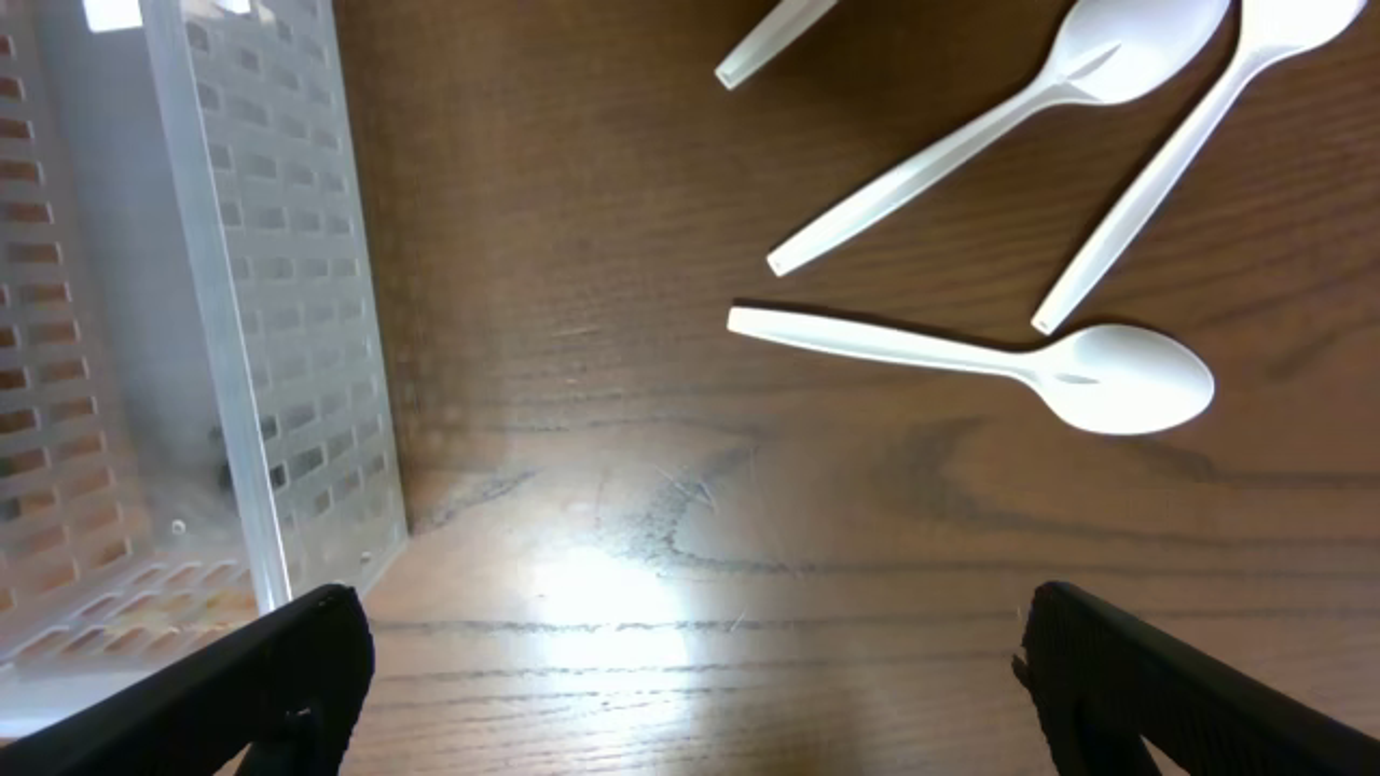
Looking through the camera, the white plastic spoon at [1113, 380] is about 236 millimetres away.
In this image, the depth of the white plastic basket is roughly 260 millimetres.
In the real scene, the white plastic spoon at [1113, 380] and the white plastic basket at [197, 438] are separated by 330 millimetres, point to point.
